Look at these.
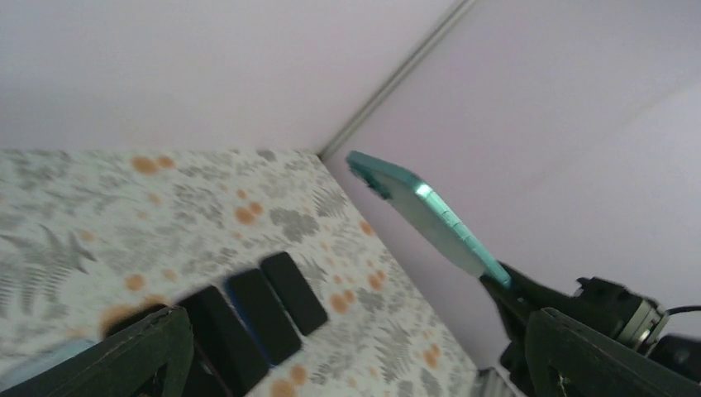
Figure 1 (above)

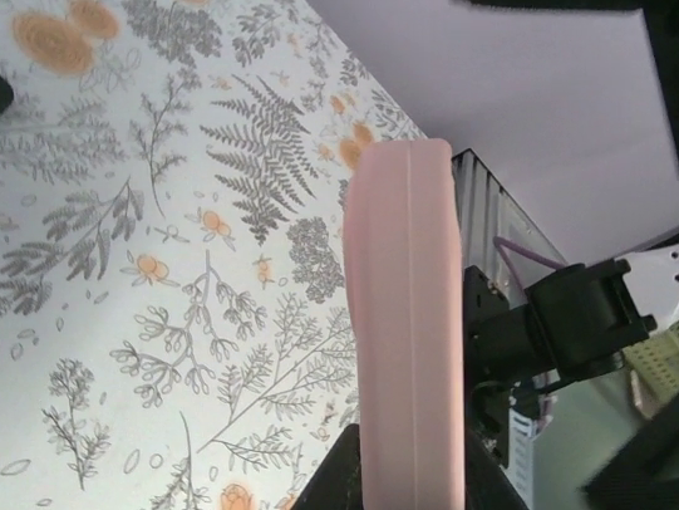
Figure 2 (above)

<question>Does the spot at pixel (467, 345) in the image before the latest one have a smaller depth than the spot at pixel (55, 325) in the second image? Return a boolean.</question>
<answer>false</answer>
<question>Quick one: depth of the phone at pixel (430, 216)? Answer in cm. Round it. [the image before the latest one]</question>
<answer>19 cm</answer>
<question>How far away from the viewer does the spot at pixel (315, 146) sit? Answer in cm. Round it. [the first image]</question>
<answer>101 cm</answer>
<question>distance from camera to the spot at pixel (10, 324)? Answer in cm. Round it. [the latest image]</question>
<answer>25 cm</answer>
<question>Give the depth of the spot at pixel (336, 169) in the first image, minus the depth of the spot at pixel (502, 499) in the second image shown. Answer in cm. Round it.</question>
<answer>98 cm</answer>
